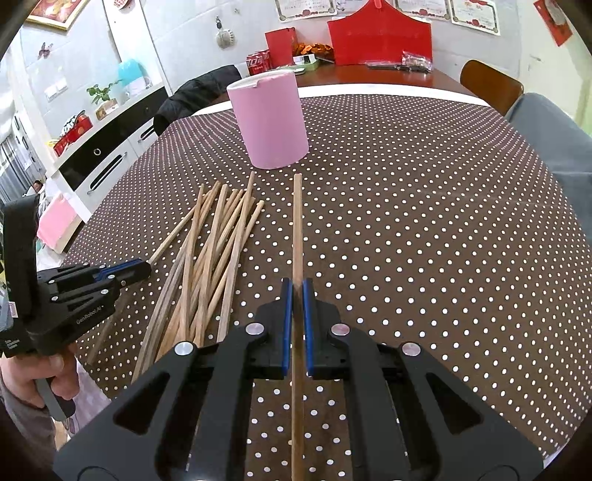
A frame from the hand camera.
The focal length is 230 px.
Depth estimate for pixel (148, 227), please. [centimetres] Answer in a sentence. In this image, the depth of pixel (148, 227) is roughly 25.4cm.
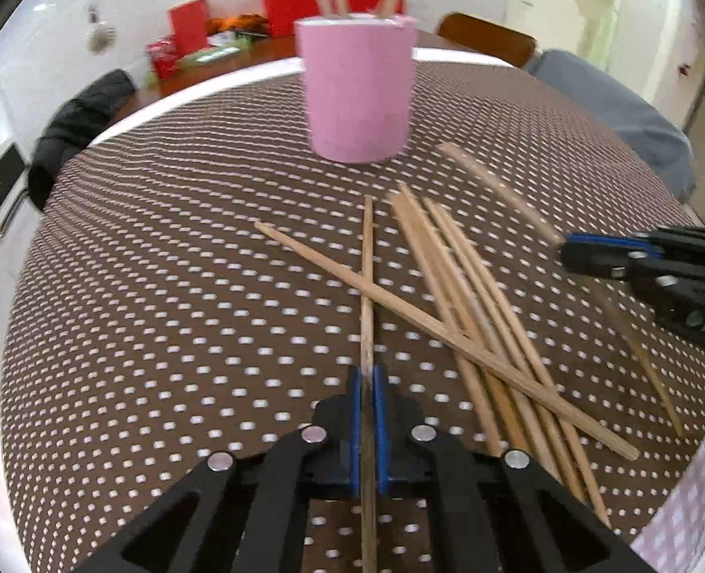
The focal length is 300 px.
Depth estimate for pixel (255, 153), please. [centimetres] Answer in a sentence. In this image, the depth of pixel (255, 153) is roughly 23.3cm.
